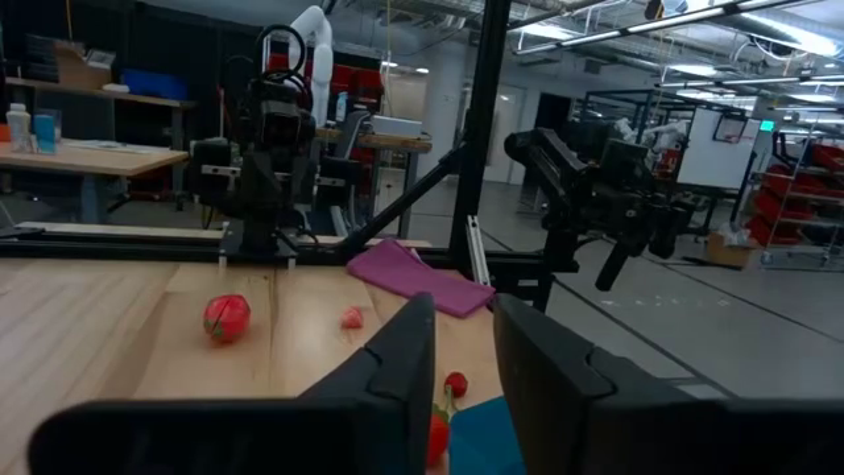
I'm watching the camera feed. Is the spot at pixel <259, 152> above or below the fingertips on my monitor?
above
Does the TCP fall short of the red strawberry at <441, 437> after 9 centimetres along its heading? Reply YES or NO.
YES
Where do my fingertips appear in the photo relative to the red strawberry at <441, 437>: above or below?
above
